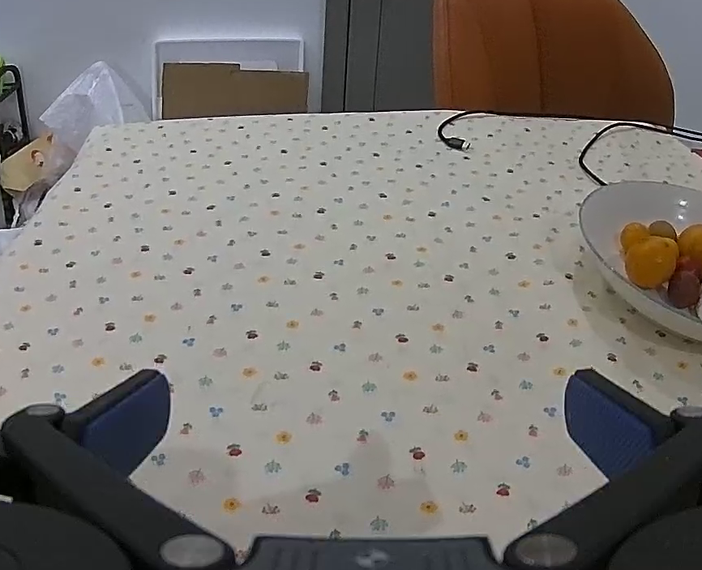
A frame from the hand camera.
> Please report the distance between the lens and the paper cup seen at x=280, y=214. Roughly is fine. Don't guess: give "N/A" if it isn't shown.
N/A
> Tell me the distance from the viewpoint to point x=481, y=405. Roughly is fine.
Depth: 32 cm.
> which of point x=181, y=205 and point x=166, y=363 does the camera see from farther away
point x=181, y=205
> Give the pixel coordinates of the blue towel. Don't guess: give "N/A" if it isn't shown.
N/A
